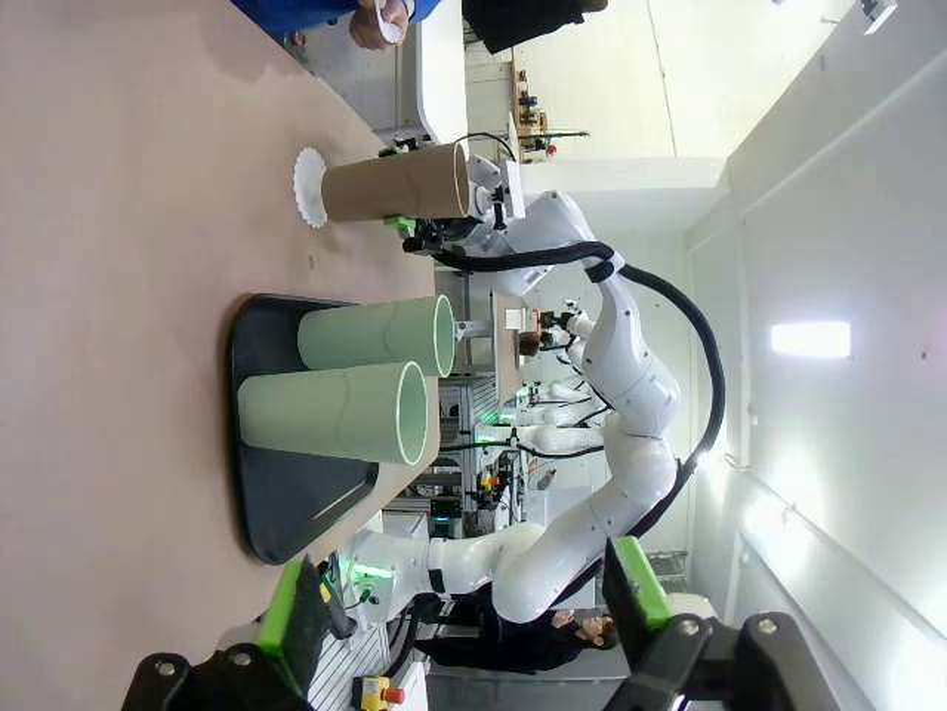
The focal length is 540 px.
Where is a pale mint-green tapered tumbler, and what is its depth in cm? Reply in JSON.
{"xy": [366, 411], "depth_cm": 40.7}
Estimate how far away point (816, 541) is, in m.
2.647
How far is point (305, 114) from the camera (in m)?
0.571
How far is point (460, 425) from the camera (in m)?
2.555
